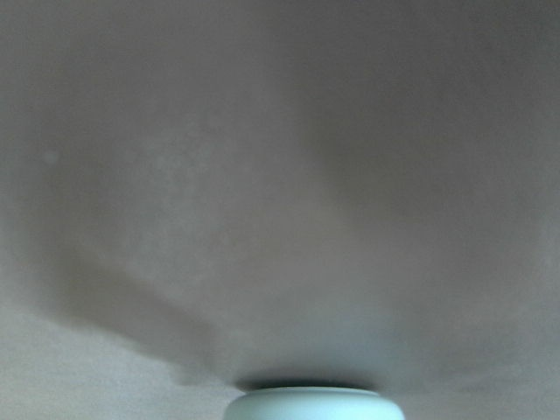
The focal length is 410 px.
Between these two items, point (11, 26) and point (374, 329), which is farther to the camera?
point (374, 329)

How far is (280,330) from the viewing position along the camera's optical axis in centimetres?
7.7

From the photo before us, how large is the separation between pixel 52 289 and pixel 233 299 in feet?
0.093

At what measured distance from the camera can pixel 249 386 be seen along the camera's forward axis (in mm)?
116

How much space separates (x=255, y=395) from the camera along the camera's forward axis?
0.113 m

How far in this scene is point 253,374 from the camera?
10.4 cm

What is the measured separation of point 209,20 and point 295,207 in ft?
0.076

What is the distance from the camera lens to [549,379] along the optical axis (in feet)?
0.349

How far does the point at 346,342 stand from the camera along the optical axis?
8.2 cm

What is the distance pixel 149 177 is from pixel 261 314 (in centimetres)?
3.7

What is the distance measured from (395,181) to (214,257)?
0.028 m

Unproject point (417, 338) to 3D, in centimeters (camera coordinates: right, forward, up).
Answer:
(2.7, 7.9, -2.5)

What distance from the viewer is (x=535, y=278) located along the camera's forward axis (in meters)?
0.059

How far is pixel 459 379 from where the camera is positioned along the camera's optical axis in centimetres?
10.6

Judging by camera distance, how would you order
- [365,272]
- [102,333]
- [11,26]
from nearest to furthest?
[11,26], [365,272], [102,333]

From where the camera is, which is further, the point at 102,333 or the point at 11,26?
the point at 102,333

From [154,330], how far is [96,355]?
0.081ft

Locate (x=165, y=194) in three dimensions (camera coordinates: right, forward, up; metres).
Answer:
(-0.013, 0.045, 0.002)

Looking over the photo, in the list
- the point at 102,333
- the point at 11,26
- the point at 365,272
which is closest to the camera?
the point at 11,26

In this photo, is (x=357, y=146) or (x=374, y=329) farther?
(x=374, y=329)

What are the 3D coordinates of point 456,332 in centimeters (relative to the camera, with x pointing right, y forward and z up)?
(3.3, 7.7, -2.3)

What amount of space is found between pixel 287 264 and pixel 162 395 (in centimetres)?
9.3

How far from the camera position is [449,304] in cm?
6.6
